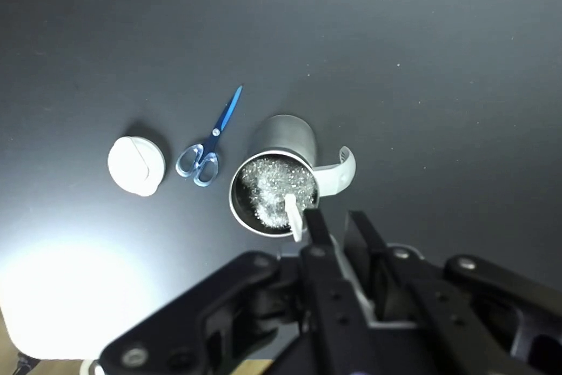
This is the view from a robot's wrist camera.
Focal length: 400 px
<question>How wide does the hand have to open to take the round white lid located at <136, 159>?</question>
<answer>Close to 0.089 m.</answer>
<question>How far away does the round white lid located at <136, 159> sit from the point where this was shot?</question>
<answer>Around 0.600 m.</answer>
